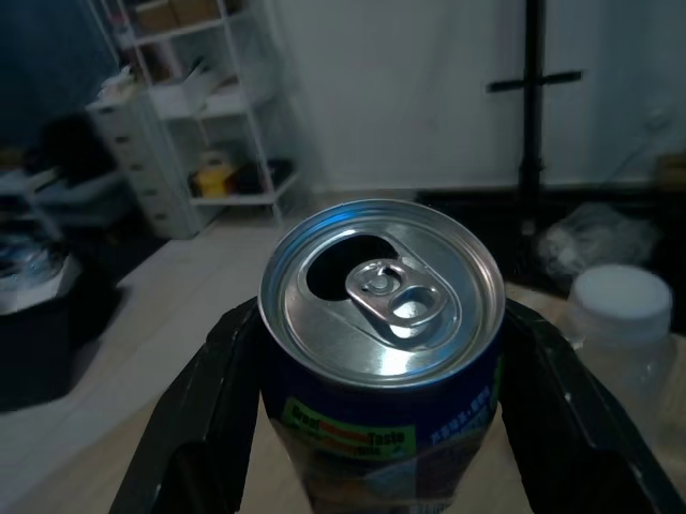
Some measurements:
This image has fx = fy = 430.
Please compare the point at [136, 473] and the point at [394, 221] and say which is nearer to the camera. point at [136, 473]
The point at [346, 331] — depth in inches? Digits only. 3.0
Who's closer to the camera, the point at [490, 382] or the point at [600, 361]? point at [490, 382]
